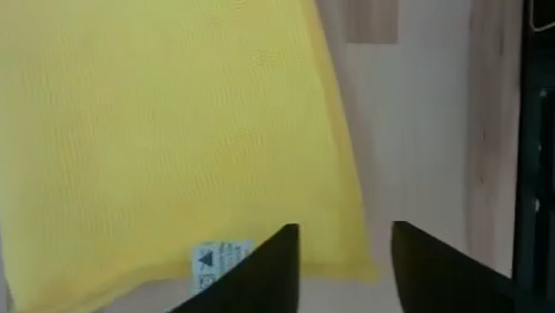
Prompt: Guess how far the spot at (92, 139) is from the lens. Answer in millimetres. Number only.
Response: 169

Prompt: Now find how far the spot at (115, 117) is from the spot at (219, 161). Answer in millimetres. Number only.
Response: 48

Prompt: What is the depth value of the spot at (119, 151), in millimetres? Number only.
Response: 168

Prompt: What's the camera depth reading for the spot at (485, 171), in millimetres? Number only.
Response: 164

